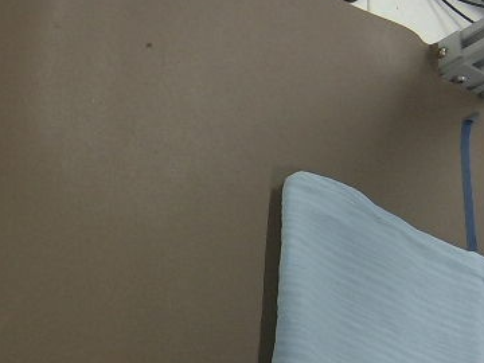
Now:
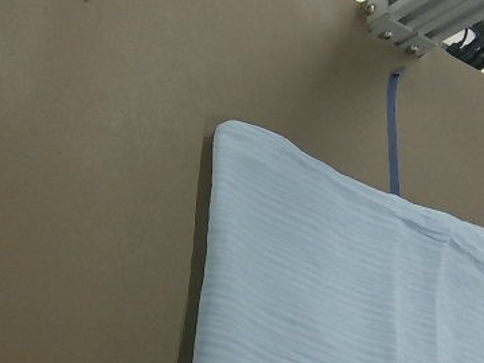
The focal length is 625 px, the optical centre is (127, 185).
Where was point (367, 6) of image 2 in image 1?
[438, 48]
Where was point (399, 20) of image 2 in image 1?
[474, 65]
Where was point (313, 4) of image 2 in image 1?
[382, 47]
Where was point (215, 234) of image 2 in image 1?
[287, 296]
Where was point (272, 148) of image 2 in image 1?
[344, 202]
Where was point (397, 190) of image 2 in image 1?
[474, 246]
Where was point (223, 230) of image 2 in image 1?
[295, 292]
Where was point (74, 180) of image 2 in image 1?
[138, 238]
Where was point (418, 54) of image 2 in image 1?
out of view
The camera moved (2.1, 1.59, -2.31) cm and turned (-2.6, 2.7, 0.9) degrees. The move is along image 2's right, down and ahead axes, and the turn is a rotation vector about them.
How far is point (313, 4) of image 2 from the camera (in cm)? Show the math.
Match in image 1: (382, 47)
Lens distortion: small
With the camera's turn undone = (382, 47) rotated by (2.6, -2.7, -0.9) degrees = (349, 16)
Disparity in x = 349 - 313 = 36 px
Pixels from centre = 349 - 127 = 222 px
Depth = (focal length * move right - pixels from centre * move ahead) / disparity = (625 * 2.1 - 222 * (-2.31)) / 36 = (1312.5 - (-512.82)) / 36 = 1825.32 / 36 = 50.7 cm
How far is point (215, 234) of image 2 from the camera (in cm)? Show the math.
Match in image 1: (287, 296)
Lens distortion: small
With the camera's turn undone = (287, 296) rotated by (2.6, -2.7, -0.9) degrees = (256, 264)
Disparity in x = 256 - 215 = 41 px
Pixels from centre = 256 - 127 = 129 px
Depth = (focal length * move right - pixels from centre * move ahead) / disparity = (625 * 2.1 - 129 * (-2.31)) / 41 = (1312.5 - (-297.99)) / 41 = 1610.49 / 41 = 39.3 cm
